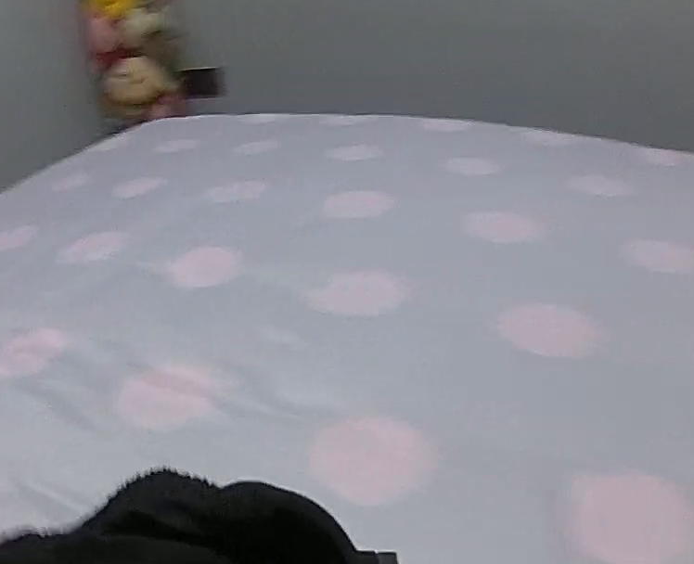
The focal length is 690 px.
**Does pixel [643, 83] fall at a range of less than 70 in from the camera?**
yes

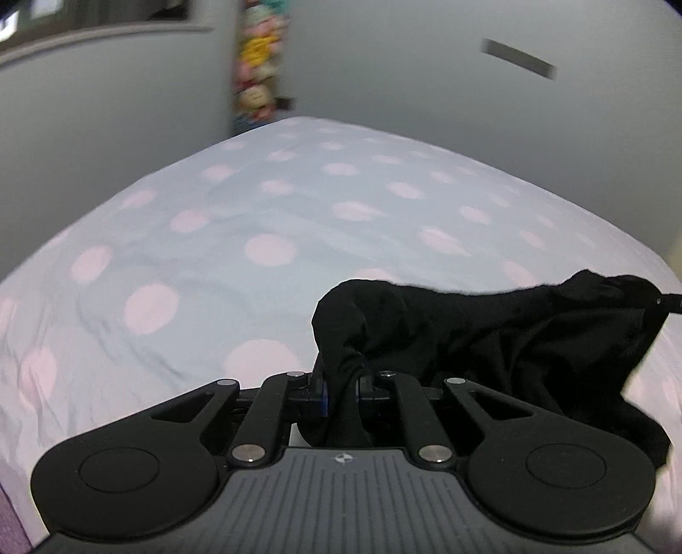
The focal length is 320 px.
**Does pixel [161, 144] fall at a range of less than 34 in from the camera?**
no

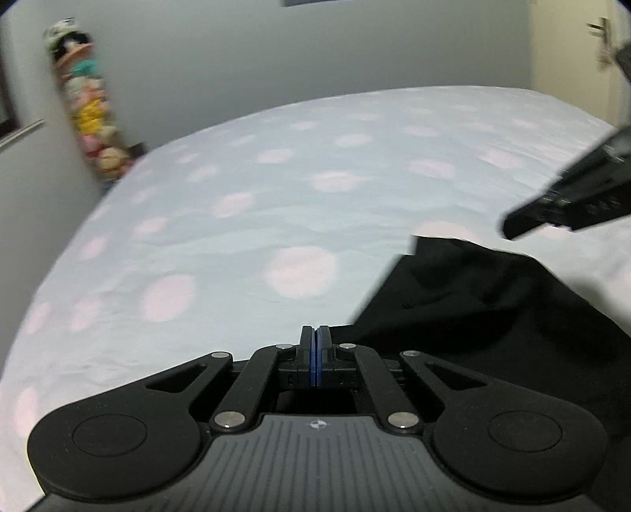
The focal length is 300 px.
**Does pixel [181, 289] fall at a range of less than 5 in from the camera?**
no

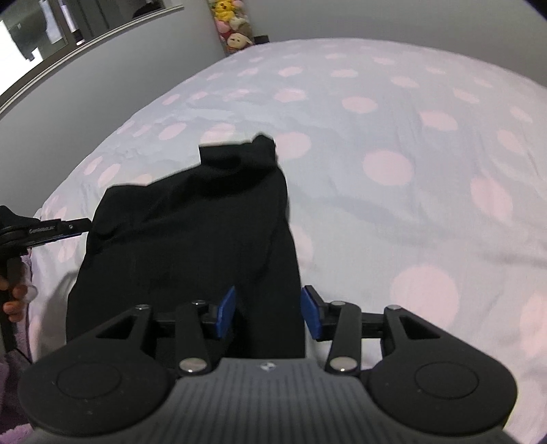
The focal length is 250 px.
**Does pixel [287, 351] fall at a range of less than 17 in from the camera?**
yes

